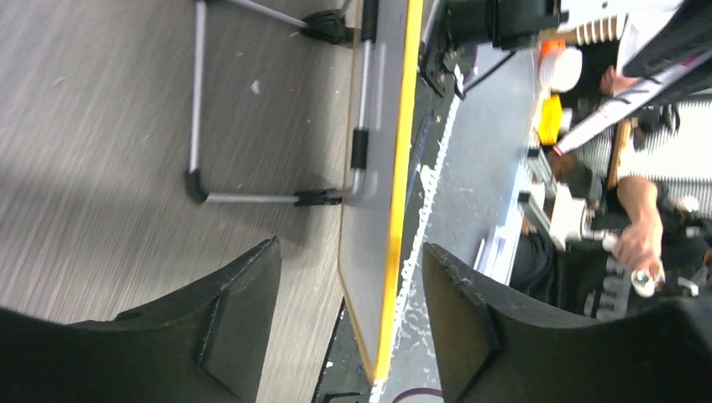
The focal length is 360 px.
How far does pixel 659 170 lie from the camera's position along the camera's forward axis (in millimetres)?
3499

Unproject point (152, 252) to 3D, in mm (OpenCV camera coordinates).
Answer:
(-142, 34, 251)

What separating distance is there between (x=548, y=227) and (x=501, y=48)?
69.8 cm

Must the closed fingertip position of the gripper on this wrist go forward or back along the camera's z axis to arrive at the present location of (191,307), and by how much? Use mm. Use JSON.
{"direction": "back", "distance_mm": 72}

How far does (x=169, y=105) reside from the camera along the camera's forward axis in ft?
0.815

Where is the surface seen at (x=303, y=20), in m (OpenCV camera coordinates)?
(-0.047, -0.164, 0.324)

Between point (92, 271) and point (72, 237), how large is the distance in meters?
0.025

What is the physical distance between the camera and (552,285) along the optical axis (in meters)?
1.139

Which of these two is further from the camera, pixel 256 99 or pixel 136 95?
pixel 256 99

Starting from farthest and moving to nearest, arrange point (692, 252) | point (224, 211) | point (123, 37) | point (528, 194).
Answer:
point (692, 252) > point (528, 194) > point (224, 211) > point (123, 37)

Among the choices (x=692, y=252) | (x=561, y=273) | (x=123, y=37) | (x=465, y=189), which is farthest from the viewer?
(x=561, y=273)

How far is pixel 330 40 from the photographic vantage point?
34.7 centimetres

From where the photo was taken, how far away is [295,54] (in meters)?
0.325

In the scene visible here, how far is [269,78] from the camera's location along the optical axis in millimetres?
308

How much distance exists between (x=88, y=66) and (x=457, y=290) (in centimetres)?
24.2

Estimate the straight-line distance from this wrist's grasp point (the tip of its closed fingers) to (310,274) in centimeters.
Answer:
23.1

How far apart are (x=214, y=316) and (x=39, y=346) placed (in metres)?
0.041

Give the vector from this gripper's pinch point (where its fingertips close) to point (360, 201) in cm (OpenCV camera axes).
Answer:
(0.5, -2.0, 7.8)

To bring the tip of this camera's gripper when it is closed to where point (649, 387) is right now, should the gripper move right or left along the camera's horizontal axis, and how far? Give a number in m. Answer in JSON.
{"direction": "right", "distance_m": 0.034}

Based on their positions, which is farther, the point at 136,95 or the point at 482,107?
the point at 482,107

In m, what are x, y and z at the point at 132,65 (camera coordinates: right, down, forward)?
(-0.143, -0.088, 0.229)

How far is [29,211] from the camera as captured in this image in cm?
20.0

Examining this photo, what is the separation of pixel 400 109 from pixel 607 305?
1.156 metres

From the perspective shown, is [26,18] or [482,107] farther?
[482,107]

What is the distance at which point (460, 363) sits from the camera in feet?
0.308

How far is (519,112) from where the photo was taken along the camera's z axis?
0.792m

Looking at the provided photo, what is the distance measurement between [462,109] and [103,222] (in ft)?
1.685
